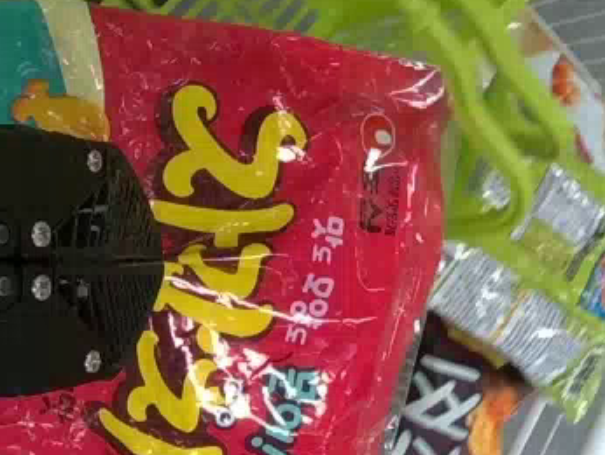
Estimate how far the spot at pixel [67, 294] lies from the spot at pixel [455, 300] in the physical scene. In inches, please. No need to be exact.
About 13 in apart.

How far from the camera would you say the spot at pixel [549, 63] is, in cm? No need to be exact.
Around 48 cm.

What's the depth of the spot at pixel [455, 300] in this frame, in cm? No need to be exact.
That's 43 cm.

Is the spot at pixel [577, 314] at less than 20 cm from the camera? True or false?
false

